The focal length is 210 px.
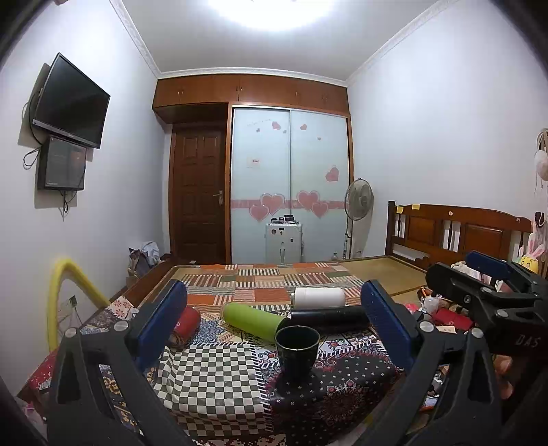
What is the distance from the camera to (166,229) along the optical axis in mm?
2784

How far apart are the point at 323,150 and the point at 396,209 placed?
3.908ft

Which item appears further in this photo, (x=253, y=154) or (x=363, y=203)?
(x=253, y=154)

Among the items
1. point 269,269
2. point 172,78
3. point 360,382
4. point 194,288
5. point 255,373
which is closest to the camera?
point 360,382

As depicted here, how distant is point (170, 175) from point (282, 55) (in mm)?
2192

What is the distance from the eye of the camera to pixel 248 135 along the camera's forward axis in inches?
90.90

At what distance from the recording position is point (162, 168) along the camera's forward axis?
105.43 inches

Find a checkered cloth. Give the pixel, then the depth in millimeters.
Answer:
(206, 377), 282 millimeters

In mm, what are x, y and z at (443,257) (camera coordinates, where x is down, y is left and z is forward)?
(259, -1182, 1109)

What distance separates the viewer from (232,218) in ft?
7.760

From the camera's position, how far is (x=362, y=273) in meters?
1.353

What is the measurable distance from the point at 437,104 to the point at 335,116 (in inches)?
60.47

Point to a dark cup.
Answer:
(296, 349)

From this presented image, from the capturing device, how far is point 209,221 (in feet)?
9.420

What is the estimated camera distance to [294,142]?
2384 mm

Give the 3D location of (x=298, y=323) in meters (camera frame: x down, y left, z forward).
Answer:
(0.226, -0.053, 0.422)

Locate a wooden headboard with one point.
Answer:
(456,233)

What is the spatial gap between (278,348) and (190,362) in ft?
0.629

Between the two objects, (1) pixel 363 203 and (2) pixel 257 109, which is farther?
(2) pixel 257 109

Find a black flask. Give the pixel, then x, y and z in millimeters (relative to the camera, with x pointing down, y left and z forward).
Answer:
(329, 317), at (216, -121, 423)

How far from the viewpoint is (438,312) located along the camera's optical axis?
2.044 feet

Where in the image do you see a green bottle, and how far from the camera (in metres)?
(252, 321), 0.424 metres

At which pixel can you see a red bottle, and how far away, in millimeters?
(185, 324), 388 millimeters
